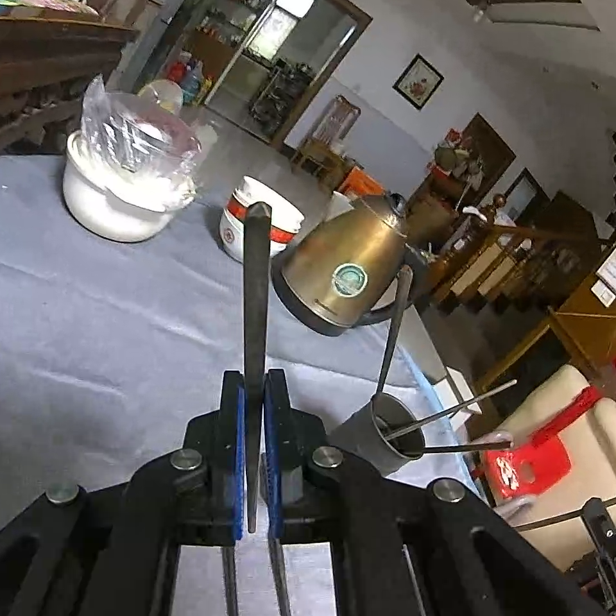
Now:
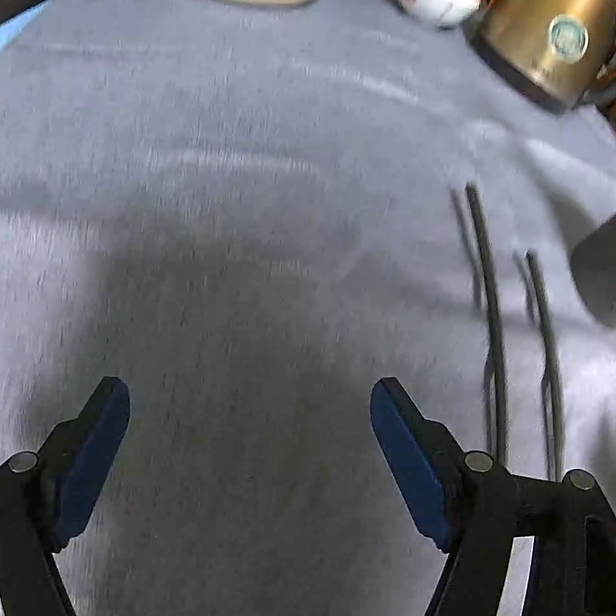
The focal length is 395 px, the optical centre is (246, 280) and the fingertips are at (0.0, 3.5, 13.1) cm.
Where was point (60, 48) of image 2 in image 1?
out of view
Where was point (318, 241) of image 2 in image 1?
[118, 442]
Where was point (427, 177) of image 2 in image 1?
[199, 401]
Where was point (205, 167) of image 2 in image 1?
[53, 381]
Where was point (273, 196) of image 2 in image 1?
[93, 409]
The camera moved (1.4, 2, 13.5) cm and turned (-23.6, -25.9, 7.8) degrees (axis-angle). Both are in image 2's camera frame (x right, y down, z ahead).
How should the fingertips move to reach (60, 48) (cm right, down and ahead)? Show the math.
Same point in image 1: out of view, so can't triangulate
Depth by eye ≈ 23.2 cm
Right of the camera ≈ -13.8 cm
Down from the camera ≈ -17.2 cm
From the fingertips = (right, down, depth) - fingertips = (-13.8, -17.2, 23.2) - (0.0, 3.5, 13.1) = (-13.8, -20.7, 10.1) cm
Between the fingers? no
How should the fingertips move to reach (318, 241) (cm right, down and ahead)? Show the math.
Same point in image 1: (118, 442)
Lens distortion: too large to triangulate
Depth by eye ≈ 18.3 cm
Right of the camera = (x - centre x) × depth / focal length = (318 - 246) × 18.3 / 395 = 3.3 cm
Down from the camera = (y - centre y) × depth / focal length = (241 - 280) × 18.3 / 395 = -1.8 cm
From the fingertips = (right, down, depth) - fingertips = (3.3, -1.8, 18.3) - (0.0, 3.5, 13.1) = (3.3, -5.3, 5.2) cm
Between the fingers? no
